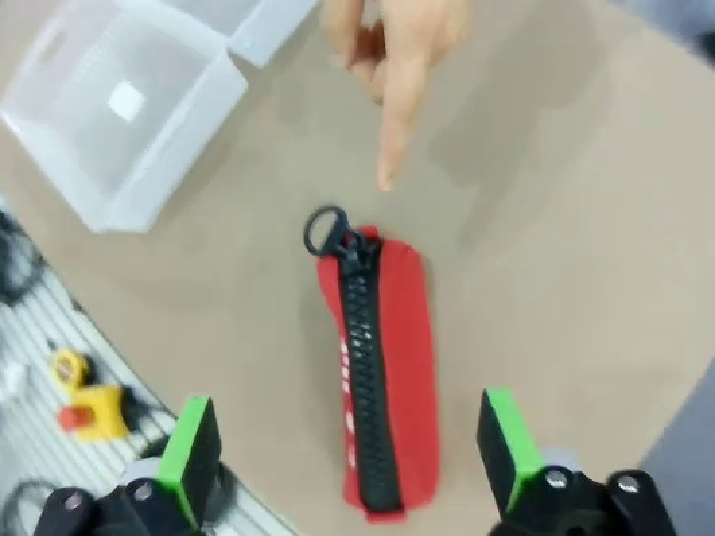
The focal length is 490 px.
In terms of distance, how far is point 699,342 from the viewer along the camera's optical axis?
0.348 m

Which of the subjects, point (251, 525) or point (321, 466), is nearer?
point (321, 466)

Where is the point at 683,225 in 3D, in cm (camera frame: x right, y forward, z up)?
(28.4, 36.1, 3.6)

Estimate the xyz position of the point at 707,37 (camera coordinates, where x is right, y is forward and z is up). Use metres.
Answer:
(0.764, 0.781, 0.496)

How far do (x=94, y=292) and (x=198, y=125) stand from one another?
0.223m

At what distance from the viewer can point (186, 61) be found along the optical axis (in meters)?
0.496

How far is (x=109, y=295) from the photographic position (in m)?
0.489

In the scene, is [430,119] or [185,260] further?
[185,260]

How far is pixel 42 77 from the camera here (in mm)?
507

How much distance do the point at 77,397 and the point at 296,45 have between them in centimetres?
53.4

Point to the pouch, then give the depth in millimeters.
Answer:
(381, 349), 317 millimeters

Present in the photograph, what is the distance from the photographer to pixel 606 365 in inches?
14.48

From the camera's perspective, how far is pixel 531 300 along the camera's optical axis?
0.389m

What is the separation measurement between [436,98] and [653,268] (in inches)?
9.60

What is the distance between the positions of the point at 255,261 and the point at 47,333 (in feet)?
1.562

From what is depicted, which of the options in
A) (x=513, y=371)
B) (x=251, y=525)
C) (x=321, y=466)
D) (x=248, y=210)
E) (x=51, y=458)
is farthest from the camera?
(x=51, y=458)

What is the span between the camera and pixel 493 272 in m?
0.398

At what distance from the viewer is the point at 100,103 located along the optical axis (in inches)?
20.67
